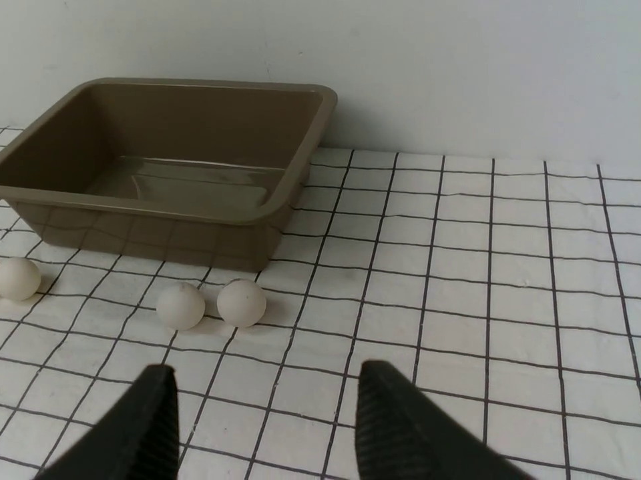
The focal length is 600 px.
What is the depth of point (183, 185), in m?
0.618
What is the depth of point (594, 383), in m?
0.397
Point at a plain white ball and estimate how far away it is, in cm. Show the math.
Position in the image: (180, 305)
Opposite edges: (167, 287), (193, 326)
Apparent span = √((193 - 167)² + (326 - 287)²) = 47 px
Real span ≈ 3.7 cm
Distance from the camera = focal length · real span / apparent span = 600 · 3.7 / 47 = 47.2 cm
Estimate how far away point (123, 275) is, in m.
0.534
